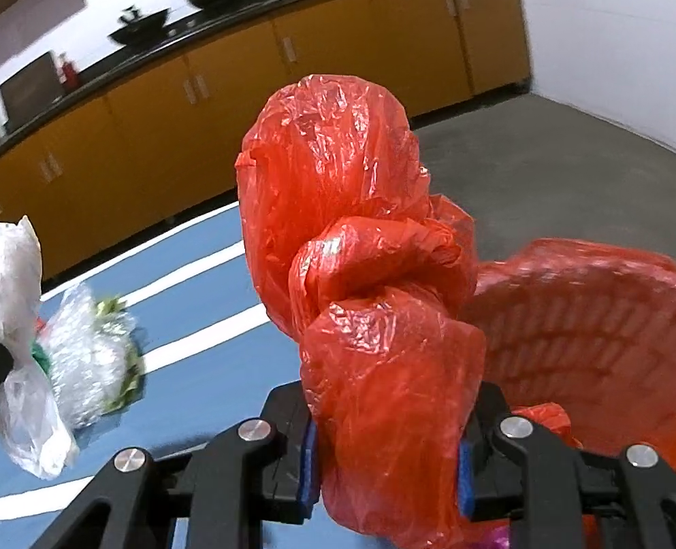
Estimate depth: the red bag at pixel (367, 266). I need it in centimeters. roughly 9.3 cm
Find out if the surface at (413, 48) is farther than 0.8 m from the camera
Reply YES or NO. YES
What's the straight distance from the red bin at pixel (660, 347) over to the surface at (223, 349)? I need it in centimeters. roughly 36.8 cm
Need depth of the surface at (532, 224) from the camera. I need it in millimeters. roughly 1103 mm
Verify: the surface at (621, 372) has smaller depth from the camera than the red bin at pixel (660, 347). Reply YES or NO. NO
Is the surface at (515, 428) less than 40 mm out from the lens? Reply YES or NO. NO
